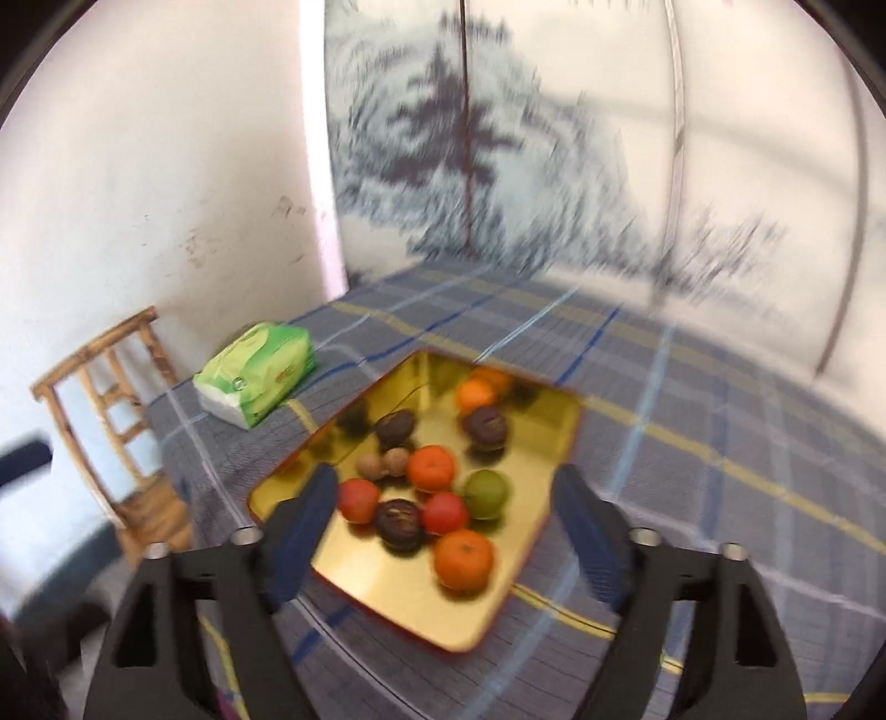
Jaw opening for the green fruit seen at [486, 493]?
The green fruit seen at [486, 493]: about 35 mm.
Depth-wise, which is further back, the green tissue pack seen at [255, 374] or the red tomato seen at [444, 513]?
The more distant is the green tissue pack.
What's the camera's distance to the green fruit seen at [486, 493]?
Looks like 228 mm.
